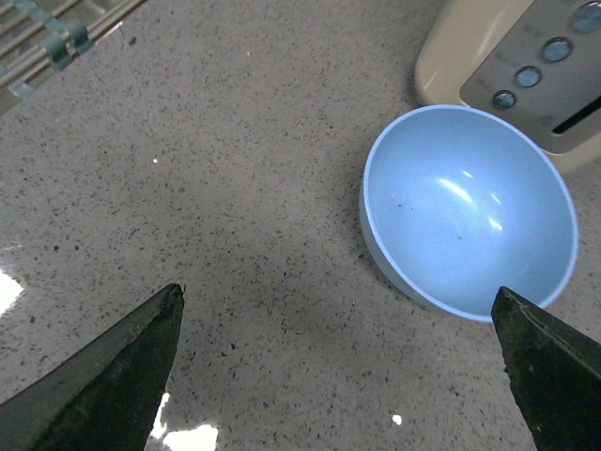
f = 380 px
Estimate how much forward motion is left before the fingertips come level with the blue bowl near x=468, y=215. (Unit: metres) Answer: The blue bowl near x=468, y=215 is 0.160 m ahead.
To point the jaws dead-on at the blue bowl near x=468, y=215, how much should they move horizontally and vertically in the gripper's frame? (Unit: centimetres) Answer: Move the gripper 11.1 cm right and 5.9 cm down.
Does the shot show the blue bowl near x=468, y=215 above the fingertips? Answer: Yes.
